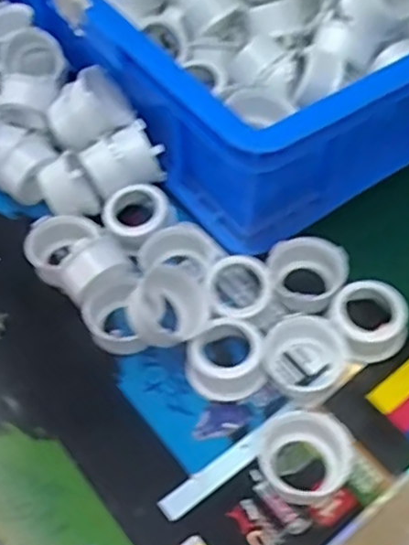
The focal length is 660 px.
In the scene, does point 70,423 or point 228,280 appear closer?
point 70,423

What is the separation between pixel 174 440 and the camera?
42.6cm

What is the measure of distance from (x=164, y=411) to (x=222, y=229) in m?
0.147

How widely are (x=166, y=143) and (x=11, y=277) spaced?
0.159 meters

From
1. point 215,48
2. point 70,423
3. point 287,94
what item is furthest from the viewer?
point 215,48

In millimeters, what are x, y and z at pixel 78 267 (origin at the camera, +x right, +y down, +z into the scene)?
(-87, -3, 454)

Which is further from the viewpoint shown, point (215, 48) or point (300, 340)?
point (215, 48)

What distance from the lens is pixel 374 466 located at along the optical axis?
16.28 inches

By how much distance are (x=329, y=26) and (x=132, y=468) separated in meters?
0.359

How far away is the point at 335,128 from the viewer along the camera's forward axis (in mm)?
441

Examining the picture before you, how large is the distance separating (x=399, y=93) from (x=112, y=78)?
0.229 m

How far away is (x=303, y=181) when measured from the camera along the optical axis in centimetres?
48.7

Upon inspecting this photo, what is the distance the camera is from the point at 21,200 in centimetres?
54.0

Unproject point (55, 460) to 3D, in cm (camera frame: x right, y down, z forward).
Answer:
(-9.4, 11.9, 41.0)

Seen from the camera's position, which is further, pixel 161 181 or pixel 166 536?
pixel 161 181

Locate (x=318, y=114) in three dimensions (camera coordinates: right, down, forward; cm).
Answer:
(7.4, -10.2, 43.0)

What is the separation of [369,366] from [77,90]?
12.15 inches

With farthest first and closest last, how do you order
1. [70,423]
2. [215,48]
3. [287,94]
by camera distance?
1. [215,48]
2. [287,94]
3. [70,423]

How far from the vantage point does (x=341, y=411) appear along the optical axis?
1.431ft

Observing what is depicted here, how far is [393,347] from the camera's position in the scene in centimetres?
45.4

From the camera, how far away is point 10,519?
1.260 ft

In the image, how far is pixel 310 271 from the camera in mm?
500

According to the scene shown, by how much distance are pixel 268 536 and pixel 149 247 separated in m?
0.221
